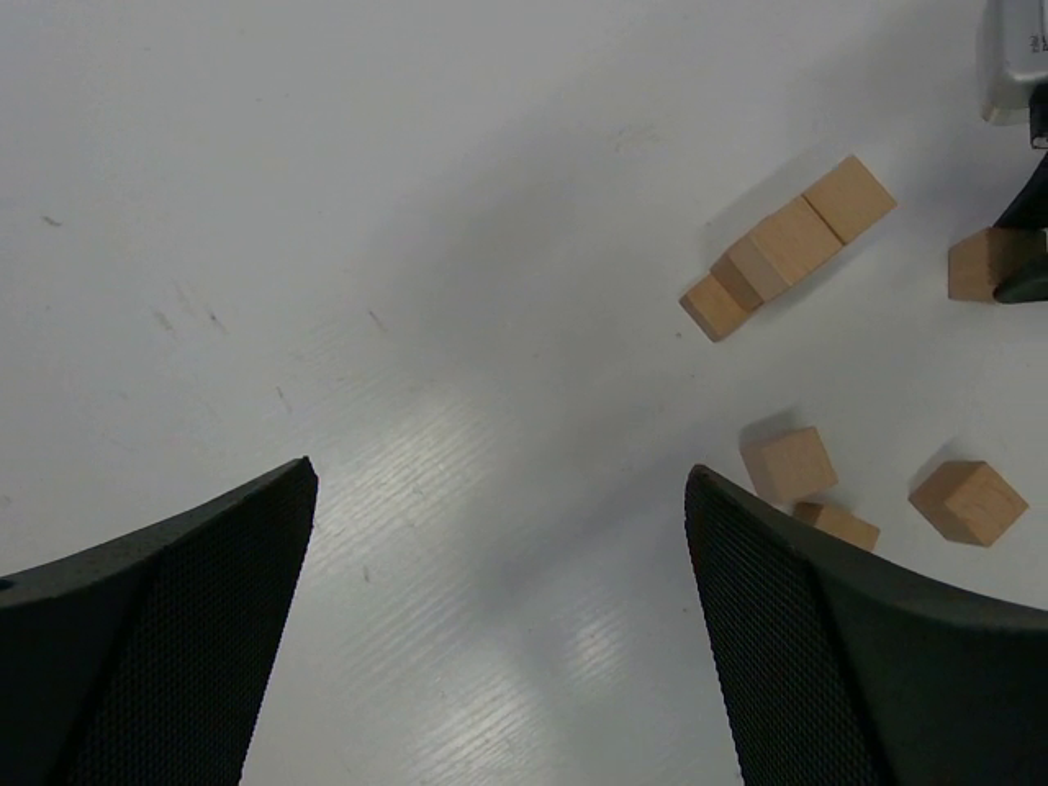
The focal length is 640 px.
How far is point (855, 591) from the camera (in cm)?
7.6
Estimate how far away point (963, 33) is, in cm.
36.4
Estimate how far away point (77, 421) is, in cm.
33.9
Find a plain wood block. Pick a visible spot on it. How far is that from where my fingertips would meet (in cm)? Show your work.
Where the fingertips would meet: at (496, 473), depth ≈ 14.9 cm
Plain wood block: at (791, 244), depth ≈ 27.2 cm
Ahead = object depth - fingertip depth = 27.2 - 14.9 = 12.3 cm
Right of the fingertips ≈ 12.1 cm
Down from the fingertips ≈ -8.3 cm
Straight-line distance = √(ahead² + right² + down²) = √(12.3² + 12.1² + (-8.3)²) = 19.1 cm
